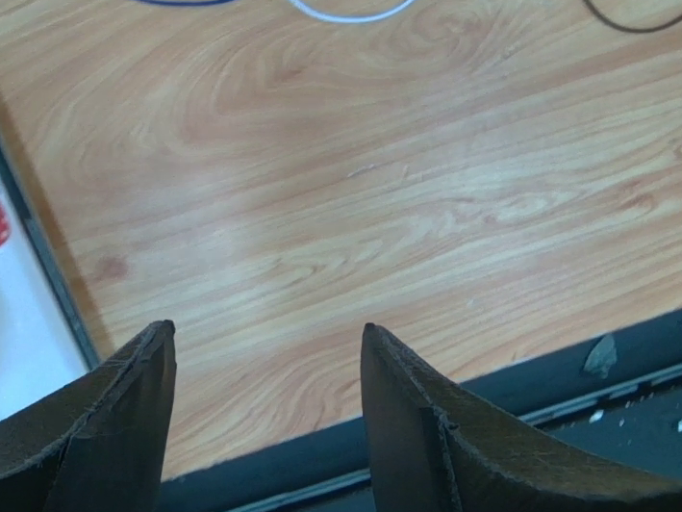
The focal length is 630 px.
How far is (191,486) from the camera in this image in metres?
0.326

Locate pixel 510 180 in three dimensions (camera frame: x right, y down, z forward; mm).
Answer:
(79, -36, 308)

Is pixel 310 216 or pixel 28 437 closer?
pixel 28 437

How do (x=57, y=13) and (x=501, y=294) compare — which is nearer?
(x=57, y=13)

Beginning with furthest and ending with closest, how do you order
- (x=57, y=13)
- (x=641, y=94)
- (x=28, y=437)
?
(x=641, y=94) → (x=57, y=13) → (x=28, y=437)

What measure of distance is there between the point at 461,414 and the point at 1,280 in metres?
0.271

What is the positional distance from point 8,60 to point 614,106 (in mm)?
285

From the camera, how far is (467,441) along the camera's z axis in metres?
0.082

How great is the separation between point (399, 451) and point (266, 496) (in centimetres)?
25.0

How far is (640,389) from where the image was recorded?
33.9 centimetres

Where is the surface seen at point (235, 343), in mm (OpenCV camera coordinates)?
(-54, 44, 310)

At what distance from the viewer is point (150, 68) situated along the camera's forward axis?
284mm

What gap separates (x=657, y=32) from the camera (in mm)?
302

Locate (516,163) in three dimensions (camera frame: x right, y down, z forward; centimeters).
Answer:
(8.1, -4.4, 30.7)

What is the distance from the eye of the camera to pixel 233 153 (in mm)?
294

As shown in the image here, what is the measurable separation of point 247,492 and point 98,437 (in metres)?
0.272

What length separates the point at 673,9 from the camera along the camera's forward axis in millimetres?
301

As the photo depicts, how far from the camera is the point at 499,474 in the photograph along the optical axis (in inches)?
2.62

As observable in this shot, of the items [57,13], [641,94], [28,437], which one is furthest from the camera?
[641,94]

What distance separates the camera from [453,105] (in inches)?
11.78

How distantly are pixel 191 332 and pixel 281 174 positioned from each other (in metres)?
0.090

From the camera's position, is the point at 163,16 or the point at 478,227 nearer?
the point at 163,16

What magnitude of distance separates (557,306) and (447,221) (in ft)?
0.230
